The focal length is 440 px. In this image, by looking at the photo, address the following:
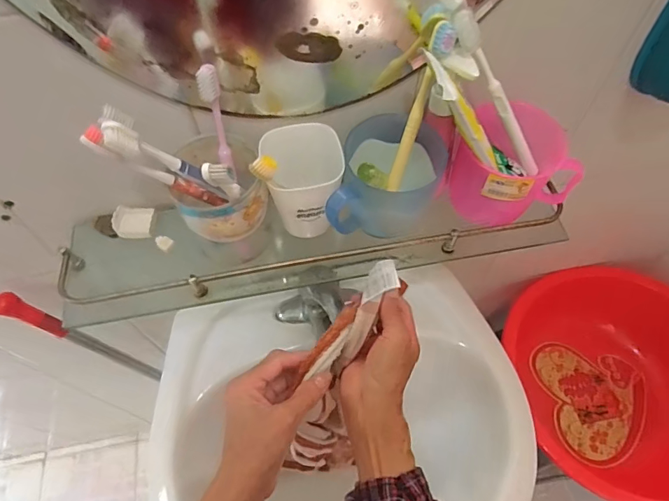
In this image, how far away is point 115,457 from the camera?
114.7cm

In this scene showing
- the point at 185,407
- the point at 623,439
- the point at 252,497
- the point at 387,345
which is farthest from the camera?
the point at 623,439

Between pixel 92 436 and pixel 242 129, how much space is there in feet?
3.793

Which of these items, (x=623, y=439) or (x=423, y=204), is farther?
(x=623, y=439)

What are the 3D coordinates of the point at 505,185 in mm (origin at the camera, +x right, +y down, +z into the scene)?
(150, -57, 382)

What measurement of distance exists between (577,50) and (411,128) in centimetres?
74.0

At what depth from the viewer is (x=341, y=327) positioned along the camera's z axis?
1.281ft

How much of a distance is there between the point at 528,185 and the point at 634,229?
2.097ft

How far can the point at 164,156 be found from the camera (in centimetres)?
34.0

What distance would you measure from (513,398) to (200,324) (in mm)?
433

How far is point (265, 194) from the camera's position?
1.259 ft

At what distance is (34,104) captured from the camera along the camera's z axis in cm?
40.1

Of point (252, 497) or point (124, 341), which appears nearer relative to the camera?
point (252, 497)

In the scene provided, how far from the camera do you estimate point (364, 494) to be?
0.342 m

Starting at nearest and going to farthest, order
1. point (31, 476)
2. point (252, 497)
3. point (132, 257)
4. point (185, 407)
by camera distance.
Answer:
1. point (252, 497)
2. point (132, 257)
3. point (185, 407)
4. point (31, 476)

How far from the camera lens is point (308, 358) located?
0.378 m

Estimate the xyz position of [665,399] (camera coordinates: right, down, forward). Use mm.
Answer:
(569, 256, 752)

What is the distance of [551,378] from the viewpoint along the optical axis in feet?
2.759

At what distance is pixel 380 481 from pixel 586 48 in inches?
36.91

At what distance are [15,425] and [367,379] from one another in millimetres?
1260

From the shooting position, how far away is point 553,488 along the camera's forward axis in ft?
3.563

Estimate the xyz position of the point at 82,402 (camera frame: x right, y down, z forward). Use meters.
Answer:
(-0.686, 0.414, 1.188)

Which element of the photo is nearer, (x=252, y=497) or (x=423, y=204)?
(x=252, y=497)
